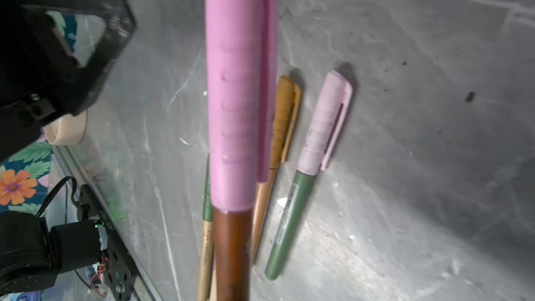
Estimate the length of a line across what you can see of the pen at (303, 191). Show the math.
Real size ~ 13.3 cm
Edge pixels: (275, 278), (342, 76)
Size in the image = sqrt((342 - 275)**2 + (278 - 76)**2) = 213 px
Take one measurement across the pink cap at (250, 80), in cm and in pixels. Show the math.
Real size ~ 1.6 cm
Edge pixels: (208, 80), (275, 80)
Size in the image = 275 - 208 = 67 px
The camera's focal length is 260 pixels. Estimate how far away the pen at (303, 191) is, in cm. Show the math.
Distance from the camera = focal length * real size / size in the image = 260 * 13.3 / 213 = 16.2 cm
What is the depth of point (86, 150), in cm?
45.1
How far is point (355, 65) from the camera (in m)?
0.150
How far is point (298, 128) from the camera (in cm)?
17.6
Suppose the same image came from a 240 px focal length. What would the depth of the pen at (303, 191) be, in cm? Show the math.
Distance from the camera = focal length * real size / size in the image = 240 * 13.3 / 213 = 15.0 cm
